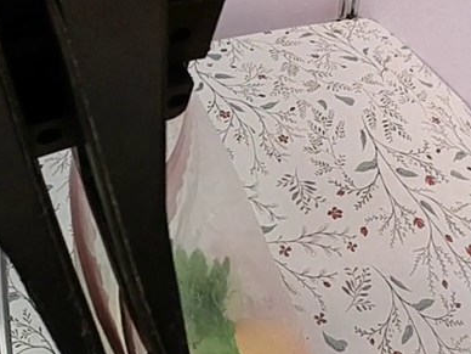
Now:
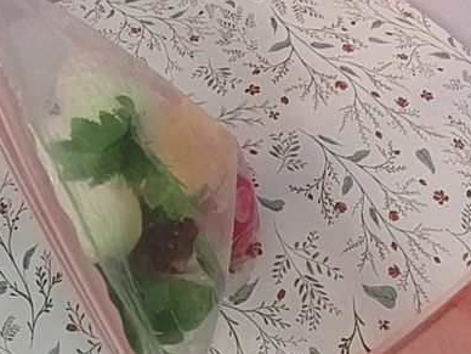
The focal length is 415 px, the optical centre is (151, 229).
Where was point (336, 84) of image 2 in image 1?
[415, 221]
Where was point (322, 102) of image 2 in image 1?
[398, 240]
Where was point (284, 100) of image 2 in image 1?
[364, 231]
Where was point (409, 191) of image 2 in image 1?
[461, 348]
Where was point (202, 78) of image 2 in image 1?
[287, 189]
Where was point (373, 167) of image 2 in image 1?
[434, 318]
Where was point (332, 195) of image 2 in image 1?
[391, 342]
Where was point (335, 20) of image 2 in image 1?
[422, 144]
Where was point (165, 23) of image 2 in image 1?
[255, 113]
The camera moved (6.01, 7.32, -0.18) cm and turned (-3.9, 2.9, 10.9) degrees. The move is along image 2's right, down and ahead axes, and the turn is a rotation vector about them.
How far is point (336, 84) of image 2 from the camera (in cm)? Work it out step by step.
In image 1: (415, 221)
Lens distortion: too large to triangulate
Depth by eye ≈ 42.4 cm
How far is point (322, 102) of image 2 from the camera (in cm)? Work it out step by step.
In image 1: (398, 240)
Lens distortion: too large to triangulate
Depth by eye ≈ 41.5 cm
